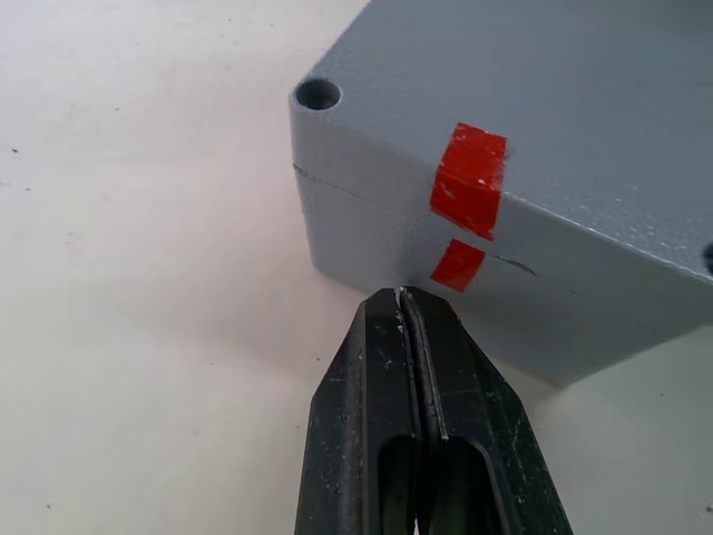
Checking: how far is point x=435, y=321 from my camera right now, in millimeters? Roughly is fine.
78

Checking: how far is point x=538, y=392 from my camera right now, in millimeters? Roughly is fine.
107

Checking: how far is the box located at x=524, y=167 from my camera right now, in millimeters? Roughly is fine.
67

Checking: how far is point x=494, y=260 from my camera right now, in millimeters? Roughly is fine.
76

